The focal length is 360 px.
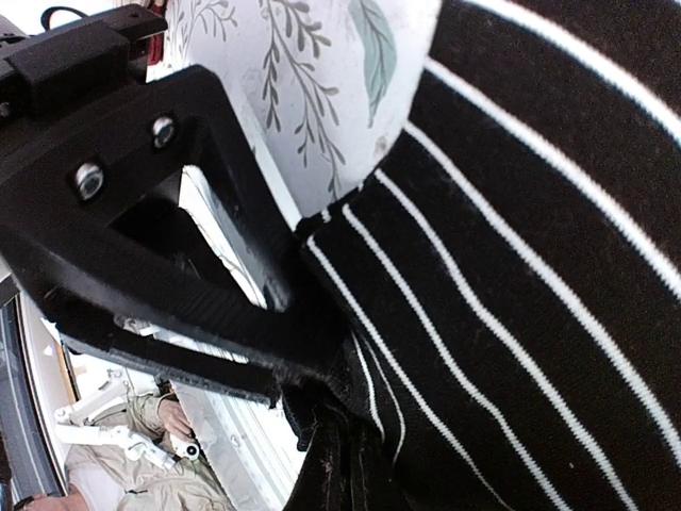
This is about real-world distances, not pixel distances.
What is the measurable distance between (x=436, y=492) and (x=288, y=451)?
110 millimetres

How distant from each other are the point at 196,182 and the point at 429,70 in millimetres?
144

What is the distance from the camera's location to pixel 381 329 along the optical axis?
0.07m

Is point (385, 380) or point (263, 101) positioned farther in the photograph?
point (263, 101)

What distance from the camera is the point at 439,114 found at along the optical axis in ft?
0.17

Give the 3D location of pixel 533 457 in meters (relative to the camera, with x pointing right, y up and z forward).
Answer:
(0.033, -0.035, 0.049)

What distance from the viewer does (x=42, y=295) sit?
0.07m

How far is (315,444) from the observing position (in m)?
0.08

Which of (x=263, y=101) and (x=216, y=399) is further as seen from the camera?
(x=216, y=399)

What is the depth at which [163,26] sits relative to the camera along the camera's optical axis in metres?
0.08

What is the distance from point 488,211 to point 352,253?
31 mm

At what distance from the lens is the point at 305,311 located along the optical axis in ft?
0.25

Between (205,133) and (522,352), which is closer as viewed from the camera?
(522,352)

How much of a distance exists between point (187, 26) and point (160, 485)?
1062 millimetres

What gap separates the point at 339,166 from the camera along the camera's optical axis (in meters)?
0.08

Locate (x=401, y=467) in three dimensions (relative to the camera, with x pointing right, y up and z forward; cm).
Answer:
(1.4, -5.1, 7.6)

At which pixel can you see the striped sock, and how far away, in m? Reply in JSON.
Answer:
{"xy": [532, 266], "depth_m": 0.045}

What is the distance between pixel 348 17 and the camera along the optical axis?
0.06 metres
